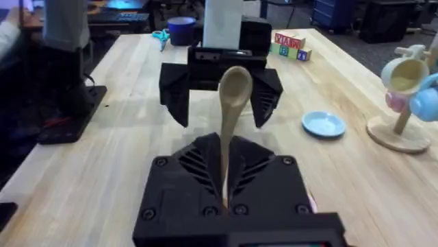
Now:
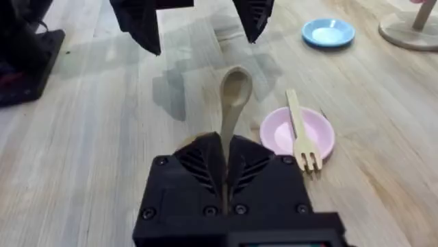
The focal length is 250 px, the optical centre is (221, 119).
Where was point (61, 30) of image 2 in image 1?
[104, 86]
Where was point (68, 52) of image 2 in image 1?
[107, 105]
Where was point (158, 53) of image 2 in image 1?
[185, 125]
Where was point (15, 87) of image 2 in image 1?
[59, 129]
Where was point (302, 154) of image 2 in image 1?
hidden
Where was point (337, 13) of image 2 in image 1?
[333, 108]
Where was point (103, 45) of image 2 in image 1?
[136, 104]
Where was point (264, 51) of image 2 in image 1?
[268, 131]
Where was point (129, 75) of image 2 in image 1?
[154, 134]
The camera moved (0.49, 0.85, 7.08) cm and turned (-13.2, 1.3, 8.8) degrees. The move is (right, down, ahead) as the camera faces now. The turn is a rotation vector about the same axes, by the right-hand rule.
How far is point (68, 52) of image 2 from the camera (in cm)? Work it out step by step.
Match in image 1: (107, 105)
Lens distortion: small
Corrected for the turn = (107, 105) rotated by (13.2, -1.3, -8.8) degrees = (91, 64)
Disparity in x = 91 - 68 = 23 px
Pixels from centre = 91 - 221 = -130 px
Depth = (focal length × move right - pixels from centre × move ahead) / disparity = (250 × 0.49 - (-130) × 7.08) / 23 = (122.5 - (-920.4)) / 23 = 1042.9 / 23 = 45.3 cm
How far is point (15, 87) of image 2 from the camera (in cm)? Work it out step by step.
Match in image 1: (59, 129)
Lens distortion: small
Corrected for the turn = (59, 129) rotated by (13.2, -1.3, -8.8) degrees = (49, 97)
Disparity in x = 49 - 15 = 34 px
Pixels from centre = 49 - 221 = -172 px
Depth = (focal length × move right - pixels from centre × move ahead) / disparity = (250 × 0.49 - (-172) × 7.08) / 34 = (122.5 - (-1217.76)) / 34 = 1340.26 / 34 = 39.4 cm
